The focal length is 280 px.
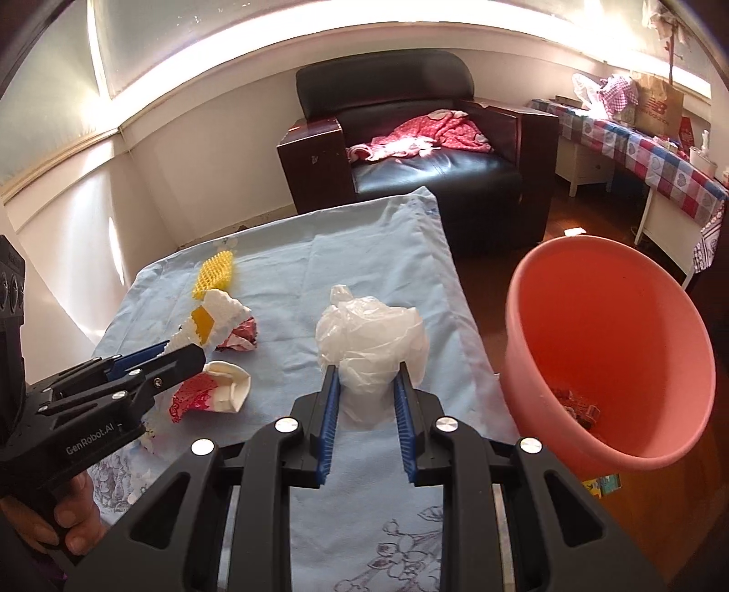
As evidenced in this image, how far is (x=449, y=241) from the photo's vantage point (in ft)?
3.00

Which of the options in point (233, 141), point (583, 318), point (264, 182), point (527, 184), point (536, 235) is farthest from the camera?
point (264, 182)

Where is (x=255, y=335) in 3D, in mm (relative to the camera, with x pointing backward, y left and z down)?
(-248, 103, 33)

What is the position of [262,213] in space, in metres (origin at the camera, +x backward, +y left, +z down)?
(-1.507, 0.602, -0.508)

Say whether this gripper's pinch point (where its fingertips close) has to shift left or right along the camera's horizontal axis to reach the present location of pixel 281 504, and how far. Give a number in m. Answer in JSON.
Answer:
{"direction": "left", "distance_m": 0.021}

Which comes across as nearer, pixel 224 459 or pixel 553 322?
pixel 224 459

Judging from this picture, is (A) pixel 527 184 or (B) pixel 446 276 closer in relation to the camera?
(B) pixel 446 276

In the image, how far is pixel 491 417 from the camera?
0.16 metres

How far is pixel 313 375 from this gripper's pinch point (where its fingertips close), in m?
0.10

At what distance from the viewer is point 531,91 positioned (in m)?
1.13

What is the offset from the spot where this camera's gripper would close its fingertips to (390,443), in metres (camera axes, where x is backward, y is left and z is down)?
(-0.039, -0.015, 0.059)

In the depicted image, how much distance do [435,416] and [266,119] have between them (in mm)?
1487

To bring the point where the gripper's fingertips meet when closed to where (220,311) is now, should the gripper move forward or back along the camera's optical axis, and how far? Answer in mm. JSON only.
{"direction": "forward", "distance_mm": 32}

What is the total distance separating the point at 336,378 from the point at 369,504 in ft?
0.33

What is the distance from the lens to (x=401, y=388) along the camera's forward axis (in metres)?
0.10

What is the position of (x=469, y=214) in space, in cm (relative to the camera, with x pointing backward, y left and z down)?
(-84.6, -34.1, -28.0)

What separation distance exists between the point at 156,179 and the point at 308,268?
155.2 centimetres

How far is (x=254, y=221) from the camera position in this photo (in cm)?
151.4

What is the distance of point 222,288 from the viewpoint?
32.1 centimetres

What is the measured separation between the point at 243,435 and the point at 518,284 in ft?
0.80

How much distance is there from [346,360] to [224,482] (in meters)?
0.07

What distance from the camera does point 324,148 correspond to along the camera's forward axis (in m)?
0.67

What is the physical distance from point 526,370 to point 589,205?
1689mm

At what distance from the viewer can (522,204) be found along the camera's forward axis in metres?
0.84

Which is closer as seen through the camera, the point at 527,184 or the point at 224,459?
the point at 224,459

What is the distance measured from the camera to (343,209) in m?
0.38

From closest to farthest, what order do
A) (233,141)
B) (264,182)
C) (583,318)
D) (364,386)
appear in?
(364,386) < (583,318) < (233,141) < (264,182)
